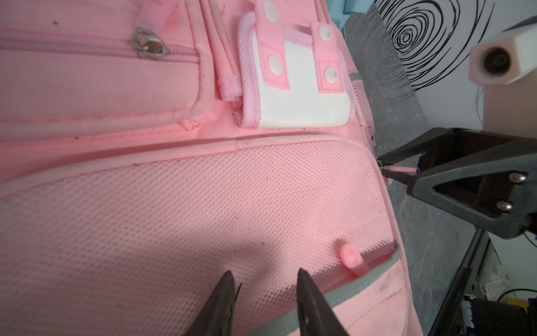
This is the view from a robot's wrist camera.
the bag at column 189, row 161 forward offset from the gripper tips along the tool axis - 27 millimeters
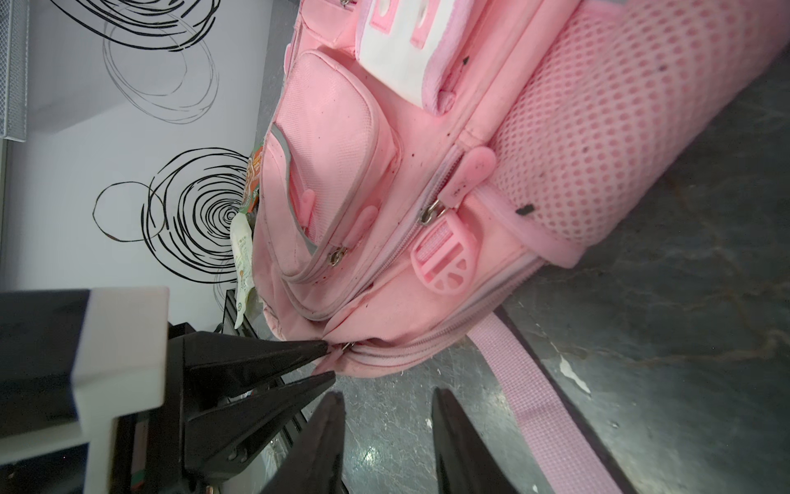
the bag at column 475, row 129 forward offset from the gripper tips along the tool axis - 62 millimeters
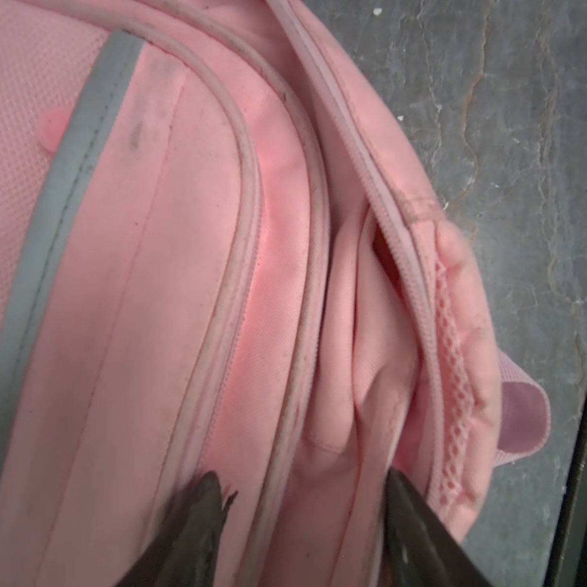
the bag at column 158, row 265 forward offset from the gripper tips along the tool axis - 29 millimeters
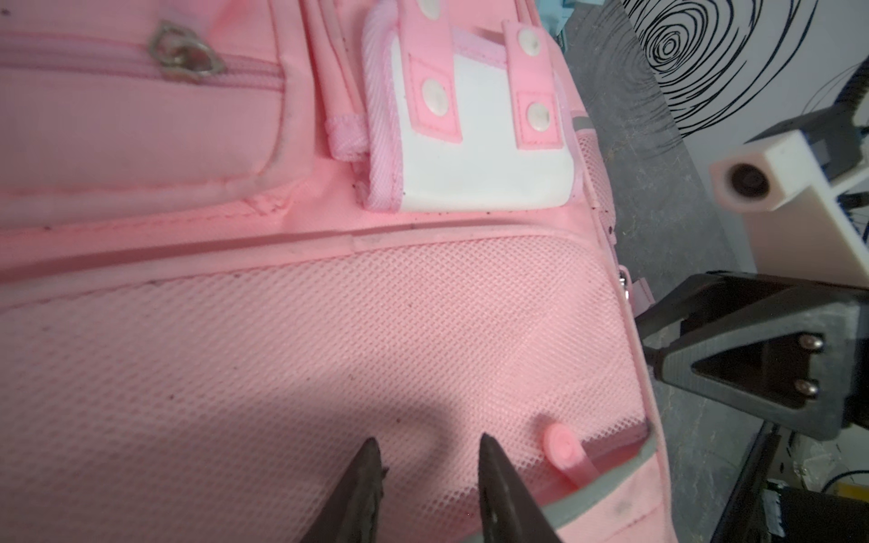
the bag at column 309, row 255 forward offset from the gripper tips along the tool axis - 29 millimeters
